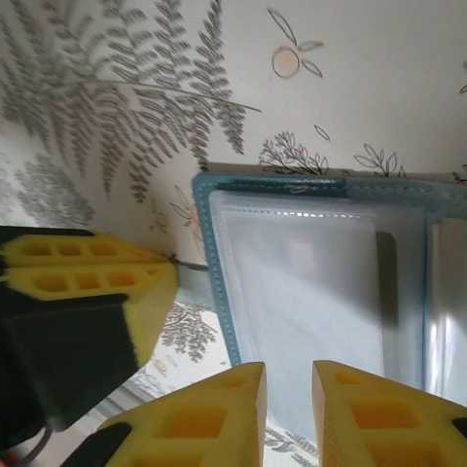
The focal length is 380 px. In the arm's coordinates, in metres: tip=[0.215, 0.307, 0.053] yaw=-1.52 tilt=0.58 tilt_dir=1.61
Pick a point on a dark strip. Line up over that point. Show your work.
Dark strip: at (386, 282)
Where the gripper would land: (348, 307)
Error right in the image ~ 0.011 m
Error up in the image ~ 0.011 m
Image right, in the arm's axes = (cos(yaw), sin(yaw)) = (cos(-1.52), sin(-1.52)) = (0.051, -0.999)
Image up, in the arm's axes = (-sin(yaw), cos(yaw)) = (0.999, 0.051)
Move = error right * image right + error up * image up = 0.011 * (0.051, -0.999) + 0.011 * (0.999, 0.051) = (0.012, -0.010) m
New position = tip + move = (0.215, 0.307) + (0.012, -0.010) = (0.227, 0.297) m
Length of the move = sqrt(0.012**2 + (-0.010)**2) = 0.016 m
Lined up to begin with (within 0.02 m)? 0.016 < 0.02, so yes
